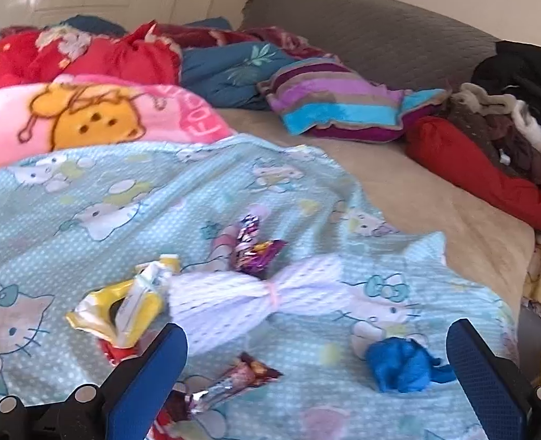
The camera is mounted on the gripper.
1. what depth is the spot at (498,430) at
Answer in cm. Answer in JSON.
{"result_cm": 5.5}
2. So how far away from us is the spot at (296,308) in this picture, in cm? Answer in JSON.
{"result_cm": 25.3}
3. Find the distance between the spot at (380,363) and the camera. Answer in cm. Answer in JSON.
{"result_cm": 21.2}
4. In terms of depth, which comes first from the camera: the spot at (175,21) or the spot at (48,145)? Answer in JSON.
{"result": "spot at (48,145)"}
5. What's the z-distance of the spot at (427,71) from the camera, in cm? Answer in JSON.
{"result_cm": 126.5}
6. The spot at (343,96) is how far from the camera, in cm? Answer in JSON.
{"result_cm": 70.1}
